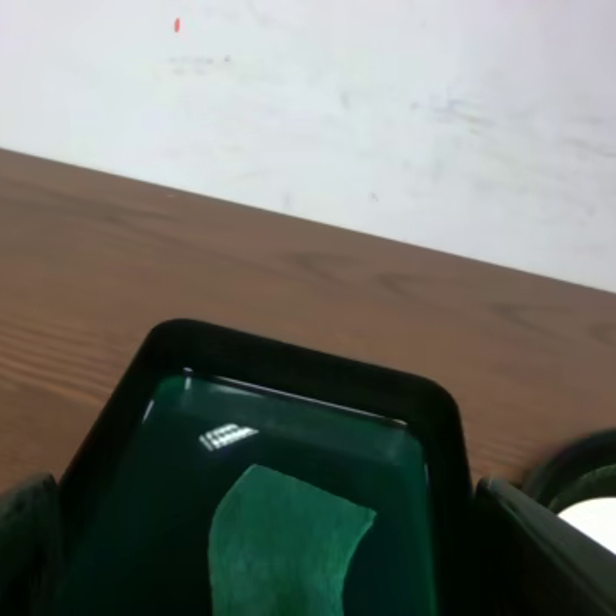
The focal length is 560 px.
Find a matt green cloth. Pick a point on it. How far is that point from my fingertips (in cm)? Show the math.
Where the fingertips would meet: pixel (260, 505), depth ≈ 9.5 cm
Matt green cloth: pixel (286, 531), depth ≈ 24.9 cm
Forward = object depth - fingertip depth = 24.9 - 9.5 = 15.4 cm
Right of the fingertips ≈ 1.0 cm
Down from the fingertips ≈ 6.6 cm
Total distance = √(forward² + right² + down²) = √(15.4² + 1.0² + 6.6²) = 16.8 cm
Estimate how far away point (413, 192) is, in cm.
57.0
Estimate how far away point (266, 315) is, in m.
0.446
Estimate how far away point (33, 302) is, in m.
0.405
